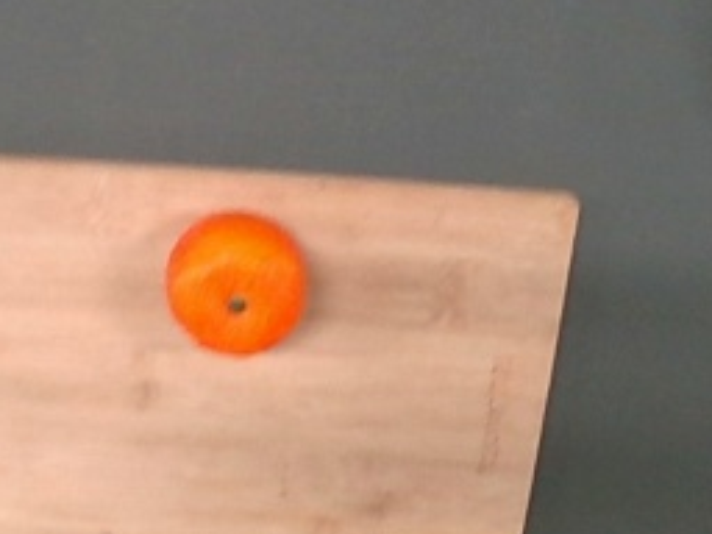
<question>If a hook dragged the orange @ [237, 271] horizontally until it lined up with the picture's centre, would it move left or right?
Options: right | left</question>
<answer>right</answer>
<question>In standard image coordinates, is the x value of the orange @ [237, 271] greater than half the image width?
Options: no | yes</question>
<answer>no</answer>
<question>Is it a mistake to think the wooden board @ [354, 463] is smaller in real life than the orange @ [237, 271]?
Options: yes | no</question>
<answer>yes</answer>
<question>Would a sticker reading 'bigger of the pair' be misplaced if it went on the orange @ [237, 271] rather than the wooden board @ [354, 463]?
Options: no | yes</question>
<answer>yes</answer>
